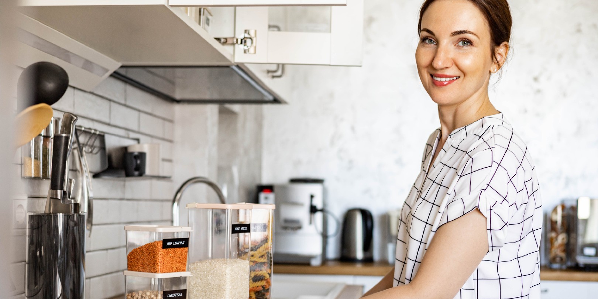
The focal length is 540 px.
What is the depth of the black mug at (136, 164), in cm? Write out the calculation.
Edge pixels: (134, 151), (134, 176)
Physical span across the line of sight ≈ 7.4 cm
Apparent span = 176 − 151 = 25 px
Depth = focal length × physical span ÷ apparent span = 540 × 7.4 ÷ 25 = 159.8 cm
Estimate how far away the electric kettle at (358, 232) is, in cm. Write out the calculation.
Edge pixels: (357, 208), (356, 262)
Physical span across the line of sight ≈ 29.8 cm
Apparent span = √((357 − 356)² + (262 − 208)²) = 54 px
Depth = focal length × physical span ÷ apparent span = 540 × 29.8 ÷ 54 = 298.0 cm
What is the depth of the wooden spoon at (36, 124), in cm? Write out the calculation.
Edge pixels: (15, 140), (53, 110)
Physical span across the line of sight ≈ 7.2 cm
Apparent span = √((53 − 15)² + (140 − 110)²) = 48 px
Depth = focal length × physical span ÷ apparent span = 540 × 7.2 ÷ 48 = 81.0 cm
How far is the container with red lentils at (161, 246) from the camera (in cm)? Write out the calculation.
Edge pixels: (126, 248), (188, 248)
Physical span across the line of sight ≈ 10.6 cm
Apparent span = 188 − 126 = 62 px
Depth = focal length × physical span ÷ apparent span = 540 × 10.6 ÷ 62 = 92.3 cm
